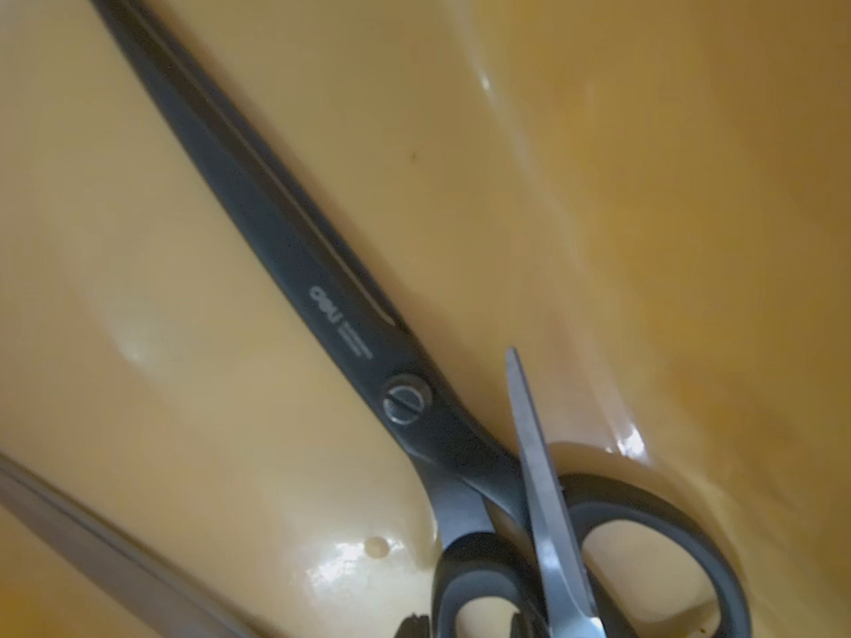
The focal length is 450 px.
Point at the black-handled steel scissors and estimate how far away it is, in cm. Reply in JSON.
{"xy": [469, 471], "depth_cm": 8.9}
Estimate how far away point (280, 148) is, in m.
0.08
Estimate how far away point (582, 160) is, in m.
0.08
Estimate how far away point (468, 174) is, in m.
0.08
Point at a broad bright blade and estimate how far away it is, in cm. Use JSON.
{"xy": [194, 623], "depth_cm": 11.1}
